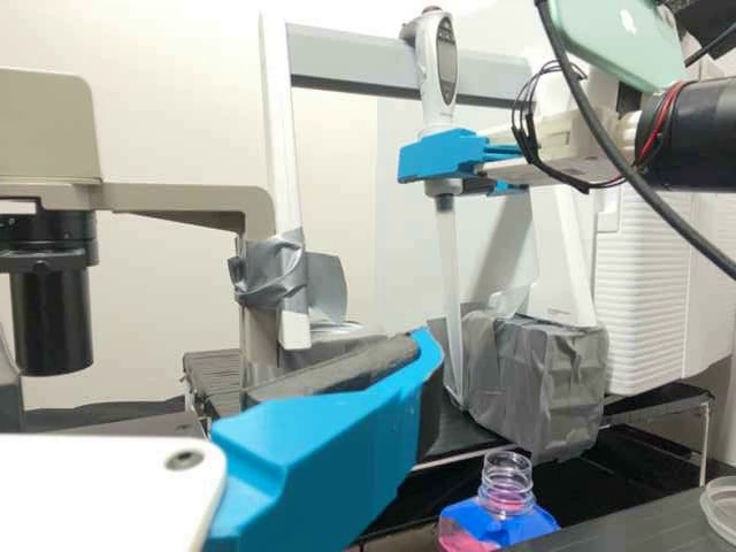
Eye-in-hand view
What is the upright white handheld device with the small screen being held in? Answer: A blue gripper
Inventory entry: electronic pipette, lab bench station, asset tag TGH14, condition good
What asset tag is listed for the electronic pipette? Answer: TGH14
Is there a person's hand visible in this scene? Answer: No, none is visible
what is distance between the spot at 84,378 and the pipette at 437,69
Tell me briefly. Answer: Somewhere around 96.5 cm.
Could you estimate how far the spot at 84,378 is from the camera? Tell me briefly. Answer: 104.6 cm from the camera.
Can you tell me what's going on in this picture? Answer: In a lab-like setting, a blue robotic gripper holds an electronic pipette upright, with another blue gripper jaw in the foreground, a bottle of pink liquid below, and equipment wrapped in grey tape behind.
